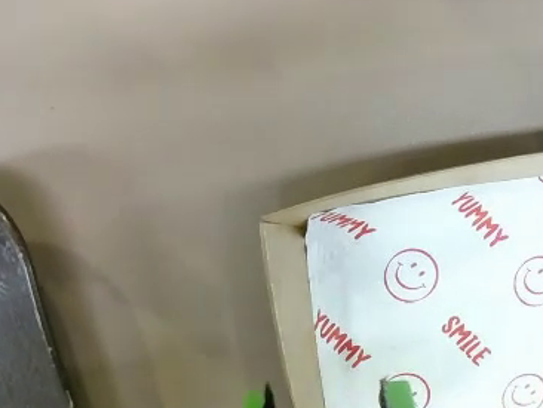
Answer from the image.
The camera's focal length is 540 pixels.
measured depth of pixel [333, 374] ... 17.8 cm
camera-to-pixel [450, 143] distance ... 16.8 cm
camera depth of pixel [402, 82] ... 16.7 cm
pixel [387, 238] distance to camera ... 17.1 cm
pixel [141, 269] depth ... 17.9 cm
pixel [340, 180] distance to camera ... 17.1 cm
